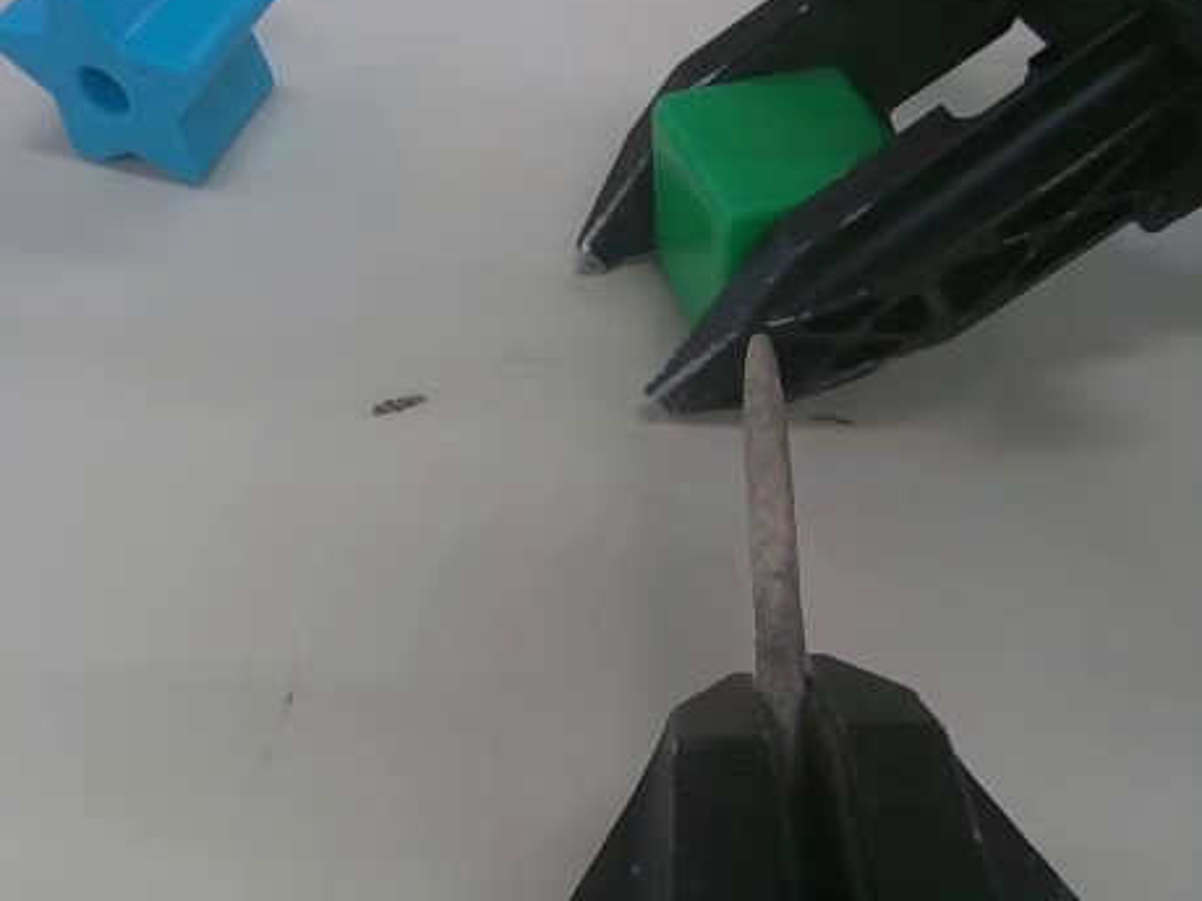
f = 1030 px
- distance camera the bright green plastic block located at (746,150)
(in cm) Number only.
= 13.8
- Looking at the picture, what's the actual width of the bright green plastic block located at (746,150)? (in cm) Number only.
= 3.4
